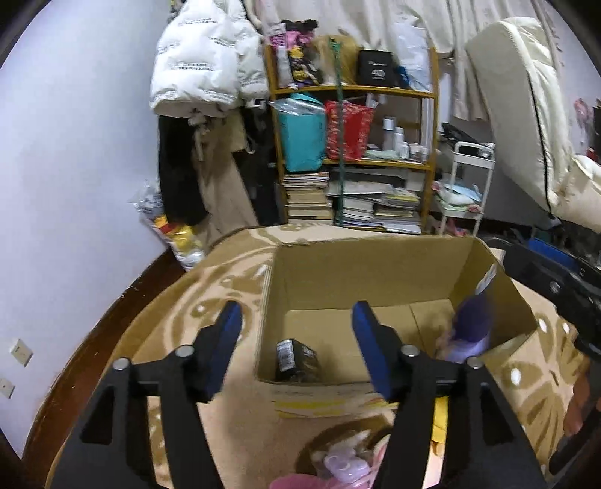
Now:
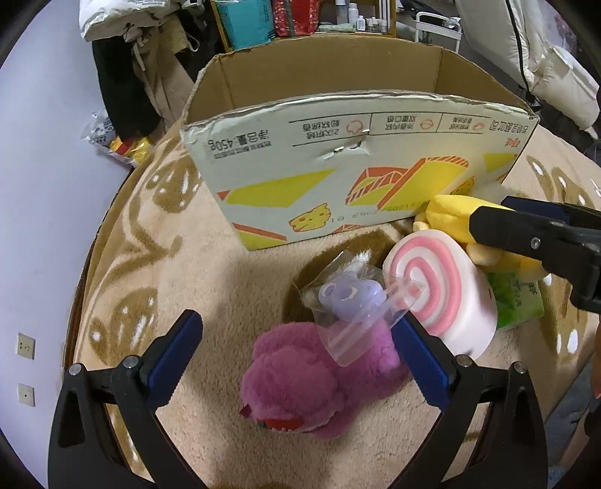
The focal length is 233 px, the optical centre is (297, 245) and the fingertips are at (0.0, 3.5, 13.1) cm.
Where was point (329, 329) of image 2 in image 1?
[325, 484]
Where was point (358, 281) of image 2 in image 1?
[353, 459]
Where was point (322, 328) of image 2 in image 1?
[321, 480]
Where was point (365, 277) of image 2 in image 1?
[360, 452]
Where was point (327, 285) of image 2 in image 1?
[331, 456]
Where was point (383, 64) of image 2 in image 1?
[417, 263]
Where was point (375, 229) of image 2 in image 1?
[378, 414]
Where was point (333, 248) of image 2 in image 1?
[342, 425]
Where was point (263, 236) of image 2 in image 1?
[293, 415]
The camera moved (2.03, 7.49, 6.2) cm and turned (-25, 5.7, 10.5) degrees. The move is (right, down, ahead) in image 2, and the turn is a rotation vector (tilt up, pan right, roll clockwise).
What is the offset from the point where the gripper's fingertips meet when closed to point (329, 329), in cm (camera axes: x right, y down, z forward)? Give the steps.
Same point in image 1: (325, 484)
Lens distortion: too large to triangulate
Estimated depth ≈ 11.6 cm
Right of the camera ≈ 1.7 cm
Down from the camera ≈ 4.4 cm
Offset = (right, down, depth) − fingertips = (1.7, 4.4, 11.6) − (0.0, 3.5, 13.1) = (1.7, 0.9, -1.5) cm
If I closed now, would that point be between the fingertips? yes
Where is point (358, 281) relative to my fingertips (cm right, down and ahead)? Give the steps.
Same point in image 1: (353, 459)
Lens distortion: too large to triangulate
Estimated depth ≈ 13.1 cm
Right of the camera ≈ 3.6 cm
Down from the camera ≈ 2.1 cm
Offset = (right, down, depth) − fingertips = (3.6, 2.1, 13.1) − (0.0, 3.5, 13.1) = (3.6, -1.4, 0.0) cm
If I closed now, would that point be between the fingertips? maybe
